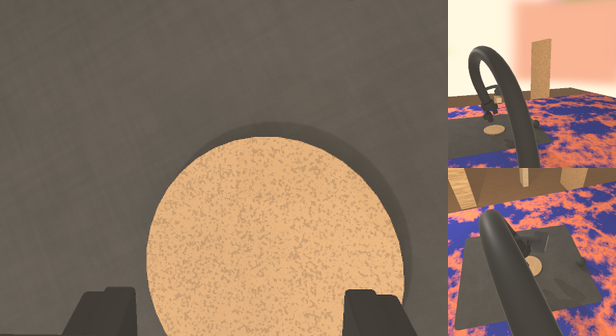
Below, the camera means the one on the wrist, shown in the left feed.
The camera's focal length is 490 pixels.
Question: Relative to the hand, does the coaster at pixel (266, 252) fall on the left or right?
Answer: Right

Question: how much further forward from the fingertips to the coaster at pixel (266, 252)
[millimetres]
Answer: Around 60 millimetres

